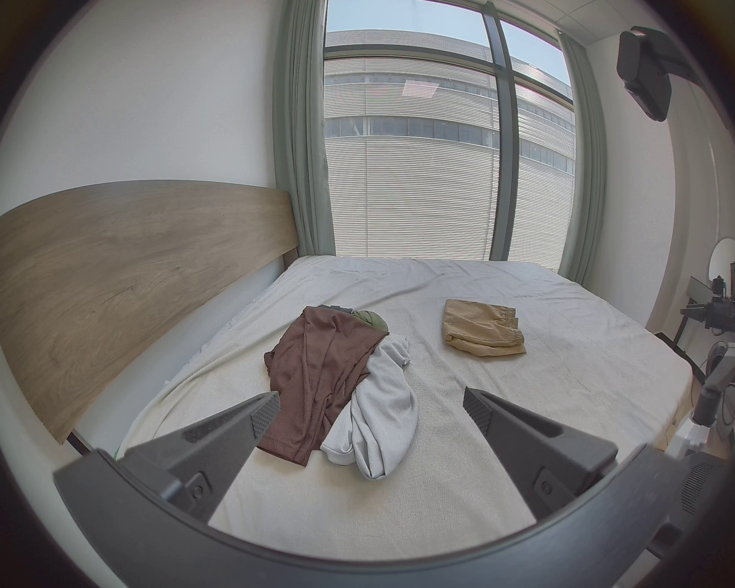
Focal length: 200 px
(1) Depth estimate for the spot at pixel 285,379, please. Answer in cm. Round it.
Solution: That's 36 cm.
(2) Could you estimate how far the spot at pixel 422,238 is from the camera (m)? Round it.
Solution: It's roughly 1.46 m from the lens.
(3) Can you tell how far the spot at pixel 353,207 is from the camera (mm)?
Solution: About 1384 mm.
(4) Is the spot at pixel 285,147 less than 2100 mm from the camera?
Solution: Yes.
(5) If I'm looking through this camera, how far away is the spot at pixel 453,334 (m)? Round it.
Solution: The spot at pixel 453,334 sits about 0.51 m away.
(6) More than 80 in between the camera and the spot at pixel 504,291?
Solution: No.
